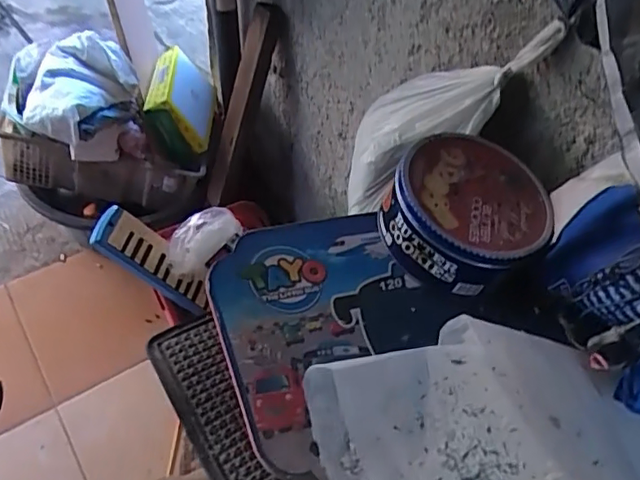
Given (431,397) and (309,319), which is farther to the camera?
(309,319)

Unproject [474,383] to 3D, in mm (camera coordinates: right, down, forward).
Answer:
(127, 118, 465)

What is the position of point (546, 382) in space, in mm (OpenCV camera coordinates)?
(212, 133, 525)

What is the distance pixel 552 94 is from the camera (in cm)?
73.7

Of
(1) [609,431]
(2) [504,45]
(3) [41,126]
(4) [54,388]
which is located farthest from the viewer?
(4) [54,388]

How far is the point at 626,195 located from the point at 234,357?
40.6 centimetres

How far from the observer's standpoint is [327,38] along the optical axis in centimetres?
124.0

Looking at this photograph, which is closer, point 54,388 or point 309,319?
point 309,319

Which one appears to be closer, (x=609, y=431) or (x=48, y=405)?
(x=609, y=431)

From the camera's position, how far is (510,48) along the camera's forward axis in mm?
815

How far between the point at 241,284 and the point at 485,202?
0.304m

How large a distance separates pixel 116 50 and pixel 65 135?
242 millimetres

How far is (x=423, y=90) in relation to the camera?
881 millimetres

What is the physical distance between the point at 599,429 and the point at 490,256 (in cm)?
19.7

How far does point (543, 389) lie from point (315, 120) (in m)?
0.934

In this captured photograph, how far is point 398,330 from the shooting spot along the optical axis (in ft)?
2.104

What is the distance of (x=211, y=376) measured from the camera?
0.667 m

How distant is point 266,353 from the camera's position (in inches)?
22.75

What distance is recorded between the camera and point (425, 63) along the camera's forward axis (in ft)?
3.082

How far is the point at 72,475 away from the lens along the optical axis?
50.37 inches

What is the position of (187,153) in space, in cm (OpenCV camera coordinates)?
(-34.2, -22.3, 146.6)

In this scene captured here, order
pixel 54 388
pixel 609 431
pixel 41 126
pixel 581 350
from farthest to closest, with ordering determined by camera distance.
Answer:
1. pixel 54 388
2. pixel 41 126
3. pixel 581 350
4. pixel 609 431

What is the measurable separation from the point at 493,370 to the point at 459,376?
39mm
